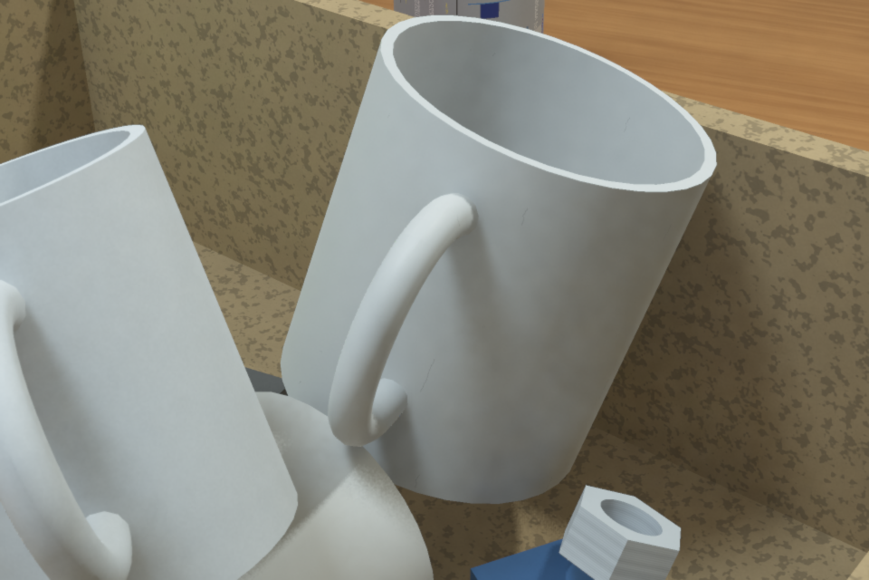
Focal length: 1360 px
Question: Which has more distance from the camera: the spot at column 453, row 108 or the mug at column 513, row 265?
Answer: spot at column 453, row 108

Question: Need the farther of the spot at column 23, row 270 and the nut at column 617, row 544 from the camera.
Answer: nut at column 617, row 544

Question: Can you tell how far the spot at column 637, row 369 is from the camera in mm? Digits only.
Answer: 421

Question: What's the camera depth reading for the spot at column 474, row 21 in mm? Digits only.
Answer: 364

